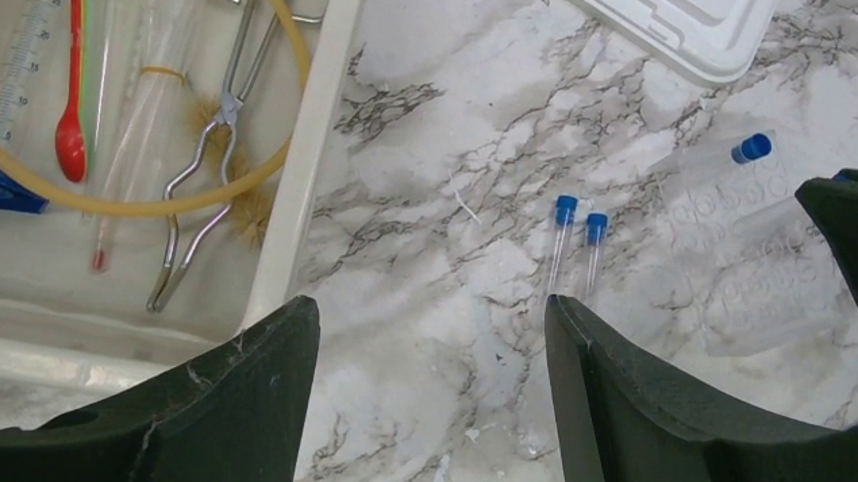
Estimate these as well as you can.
Give the pixel coordinates of the amber rubber tube. Not visible? Then just say not visible. [89, 205]
At which pixel can you see a beige tub, and how far away, in cm? Not visible? Then just say not visible. [322, 107], 20.5 centimeters
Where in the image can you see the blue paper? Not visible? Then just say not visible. not visible
